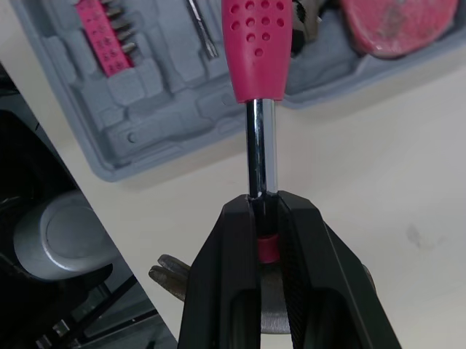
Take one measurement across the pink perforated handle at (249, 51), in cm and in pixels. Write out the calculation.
Physical size ≈ 2.0 cm
Edge pixels: (226, 51), (290, 51)
Size in the image = 290 − 226 = 64 px
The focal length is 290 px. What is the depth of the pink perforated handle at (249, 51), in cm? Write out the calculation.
Depth = focal length × physical size / size in the image = 290 × 2.0 / 64 = 9.1 cm
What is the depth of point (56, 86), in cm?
18.5
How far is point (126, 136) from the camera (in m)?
0.20
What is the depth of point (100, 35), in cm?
17.8
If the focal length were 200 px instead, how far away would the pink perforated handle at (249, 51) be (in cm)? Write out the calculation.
Depth = focal length × physical size / size in the image = 200 × 2.0 / 64 = 6.2 cm
